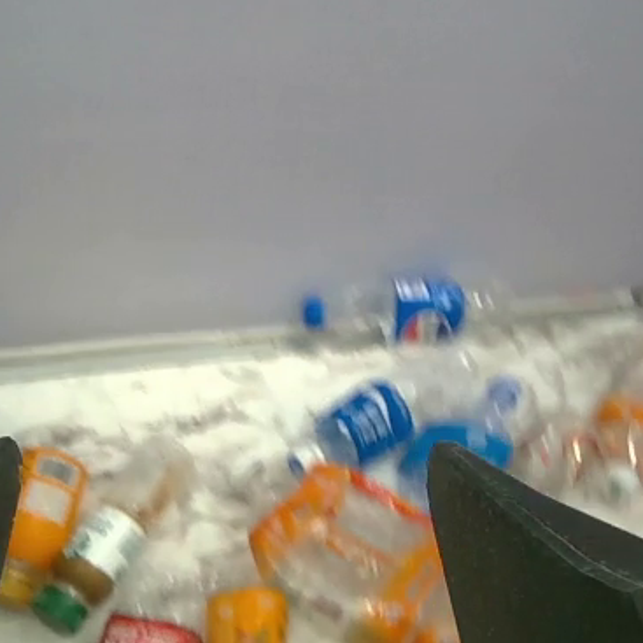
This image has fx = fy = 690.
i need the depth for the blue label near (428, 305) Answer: 72.3 centimeters
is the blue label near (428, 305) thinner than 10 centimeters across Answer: yes
